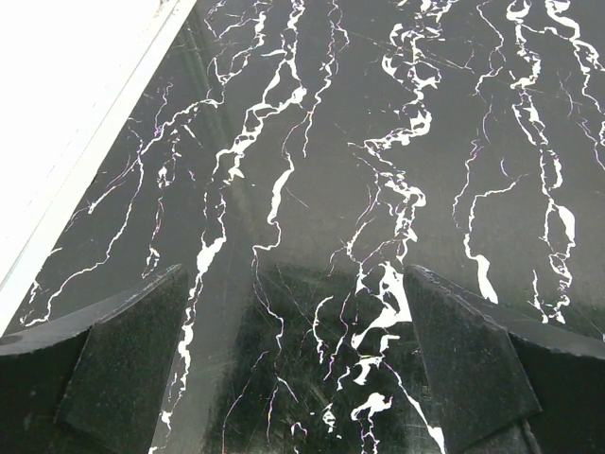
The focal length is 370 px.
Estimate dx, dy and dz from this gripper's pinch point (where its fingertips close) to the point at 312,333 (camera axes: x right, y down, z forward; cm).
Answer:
(0.7, 4.1, 6.7)

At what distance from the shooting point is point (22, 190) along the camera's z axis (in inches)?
12.19

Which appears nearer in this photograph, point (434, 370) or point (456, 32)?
point (434, 370)

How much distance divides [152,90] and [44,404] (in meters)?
0.33

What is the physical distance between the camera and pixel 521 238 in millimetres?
240

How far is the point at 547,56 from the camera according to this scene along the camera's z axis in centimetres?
33.0

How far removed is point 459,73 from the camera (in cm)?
32.5

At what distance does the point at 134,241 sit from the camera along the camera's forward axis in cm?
25.4

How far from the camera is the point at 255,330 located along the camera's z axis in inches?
8.62

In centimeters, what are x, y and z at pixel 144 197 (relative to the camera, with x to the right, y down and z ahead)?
(-11.9, -2.5, 27.4)

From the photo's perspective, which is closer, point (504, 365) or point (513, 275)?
point (504, 365)

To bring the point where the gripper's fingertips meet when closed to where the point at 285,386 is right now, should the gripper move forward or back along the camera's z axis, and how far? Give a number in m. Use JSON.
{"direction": "forward", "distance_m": 0.054}

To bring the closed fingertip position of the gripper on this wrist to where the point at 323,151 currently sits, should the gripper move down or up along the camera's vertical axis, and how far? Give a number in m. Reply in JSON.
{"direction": "up", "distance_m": 0.080}

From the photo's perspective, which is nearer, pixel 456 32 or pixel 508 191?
pixel 508 191

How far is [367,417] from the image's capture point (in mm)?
193

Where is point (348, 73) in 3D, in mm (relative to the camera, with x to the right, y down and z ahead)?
(40, -142, 332)

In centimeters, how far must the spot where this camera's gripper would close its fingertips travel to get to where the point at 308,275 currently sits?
8.6

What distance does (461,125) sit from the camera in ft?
0.96

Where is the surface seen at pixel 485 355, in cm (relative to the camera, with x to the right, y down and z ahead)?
(4.1, 2.8, 8.3)

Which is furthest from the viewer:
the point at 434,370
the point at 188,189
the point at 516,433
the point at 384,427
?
the point at 188,189

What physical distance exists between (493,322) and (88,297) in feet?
0.78

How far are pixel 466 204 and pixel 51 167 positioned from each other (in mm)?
322

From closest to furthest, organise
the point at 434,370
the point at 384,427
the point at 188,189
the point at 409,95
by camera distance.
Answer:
the point at 434,370, the point at 384,427, the point at 188,189, the point at 409,95

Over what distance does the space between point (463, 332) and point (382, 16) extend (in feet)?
1.23

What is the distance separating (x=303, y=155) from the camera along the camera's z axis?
0.938ft

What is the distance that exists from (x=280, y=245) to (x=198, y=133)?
0.420 ft

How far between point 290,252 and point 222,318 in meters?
0.06
